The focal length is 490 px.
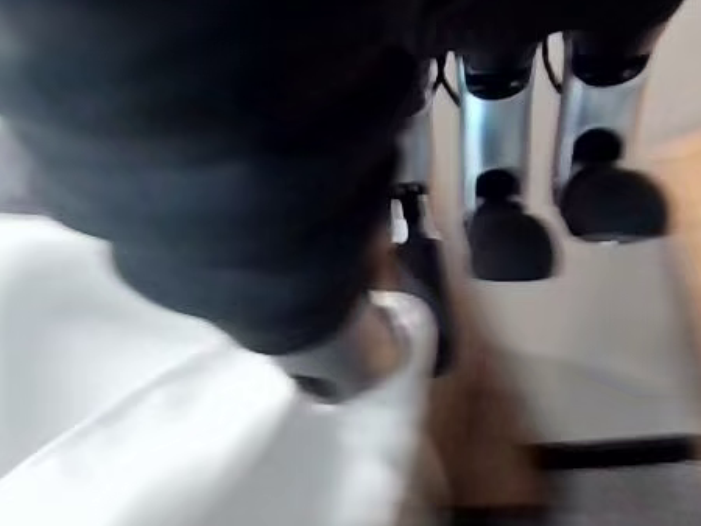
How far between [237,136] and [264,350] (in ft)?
0.18

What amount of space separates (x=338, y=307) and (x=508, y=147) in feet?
0.25

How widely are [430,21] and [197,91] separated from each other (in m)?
0.03

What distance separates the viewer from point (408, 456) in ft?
0.63

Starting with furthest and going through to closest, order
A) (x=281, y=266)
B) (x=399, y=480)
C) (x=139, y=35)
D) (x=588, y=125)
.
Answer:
(x=399, y=480)
(x=588, y=125)
(x=281, y=266)
(x=139, y=35)

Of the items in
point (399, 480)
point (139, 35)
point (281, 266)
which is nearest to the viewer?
point (139, 35)

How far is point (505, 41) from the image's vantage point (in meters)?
0.10

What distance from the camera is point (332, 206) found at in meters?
0.08

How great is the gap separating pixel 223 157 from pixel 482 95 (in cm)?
9.0

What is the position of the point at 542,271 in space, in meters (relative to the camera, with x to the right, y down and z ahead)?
(0.058, 0.003, 0.148)

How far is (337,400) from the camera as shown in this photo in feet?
0.43

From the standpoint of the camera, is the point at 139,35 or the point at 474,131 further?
the point at 474,131

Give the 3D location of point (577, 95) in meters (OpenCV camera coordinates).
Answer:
(0.057, -0.042, 0.123)

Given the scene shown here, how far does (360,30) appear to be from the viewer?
0.205 ft

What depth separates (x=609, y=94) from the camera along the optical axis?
120mm

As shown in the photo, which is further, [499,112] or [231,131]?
[499,112]

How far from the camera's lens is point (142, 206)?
0.08 metres

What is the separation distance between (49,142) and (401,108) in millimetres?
50

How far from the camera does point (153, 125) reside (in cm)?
6.5

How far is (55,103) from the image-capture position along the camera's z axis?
6.4 cm

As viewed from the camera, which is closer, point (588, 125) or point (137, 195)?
point (137, 195)

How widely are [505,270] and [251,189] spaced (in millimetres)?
98

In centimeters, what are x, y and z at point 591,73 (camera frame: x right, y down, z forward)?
(5.8, -4.6, 11.9)
